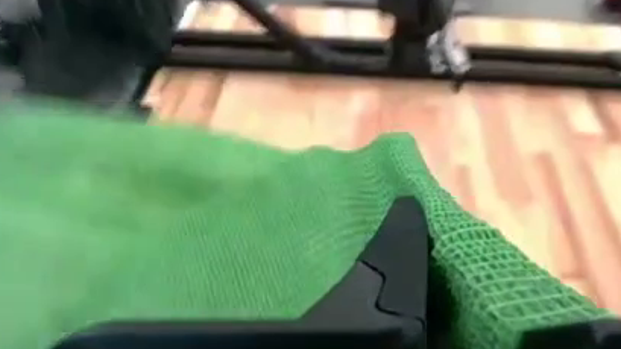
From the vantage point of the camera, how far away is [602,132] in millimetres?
631

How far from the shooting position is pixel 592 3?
94.47 inches

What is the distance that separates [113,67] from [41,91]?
35 mm

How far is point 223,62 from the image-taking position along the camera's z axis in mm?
724

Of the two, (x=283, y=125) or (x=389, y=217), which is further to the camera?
(x=283, y=125)

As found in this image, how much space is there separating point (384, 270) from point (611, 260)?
53.7cm

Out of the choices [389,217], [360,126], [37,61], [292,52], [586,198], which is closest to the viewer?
[389,217]

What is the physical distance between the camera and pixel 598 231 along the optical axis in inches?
20.65

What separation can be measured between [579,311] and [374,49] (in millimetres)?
707

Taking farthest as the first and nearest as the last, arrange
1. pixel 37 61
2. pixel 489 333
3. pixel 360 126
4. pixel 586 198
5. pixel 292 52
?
pixel 292 52
pixel 360 126
pixel 586 198
pixel 37 61
pixel 489 333

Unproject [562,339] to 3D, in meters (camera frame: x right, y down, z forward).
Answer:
(0.023, 0.015, 0.044)

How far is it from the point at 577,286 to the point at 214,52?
1.852ft

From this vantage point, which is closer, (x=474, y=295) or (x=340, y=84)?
(x=474, y=295)

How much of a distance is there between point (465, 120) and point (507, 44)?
200 millimetres

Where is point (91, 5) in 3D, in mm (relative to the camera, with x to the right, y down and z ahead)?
(-109, -86, 258)

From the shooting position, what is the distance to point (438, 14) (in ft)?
2.025

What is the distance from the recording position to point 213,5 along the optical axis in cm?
84.4

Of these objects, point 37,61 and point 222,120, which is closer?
point 37,61

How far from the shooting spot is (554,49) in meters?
0.735

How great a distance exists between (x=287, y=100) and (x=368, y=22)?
0.239 m

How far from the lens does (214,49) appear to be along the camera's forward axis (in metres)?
0.740

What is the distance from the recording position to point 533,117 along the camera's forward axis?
65.3 centimetres

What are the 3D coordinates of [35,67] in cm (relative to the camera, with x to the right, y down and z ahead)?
(-13.7, -5.5, 26.5)
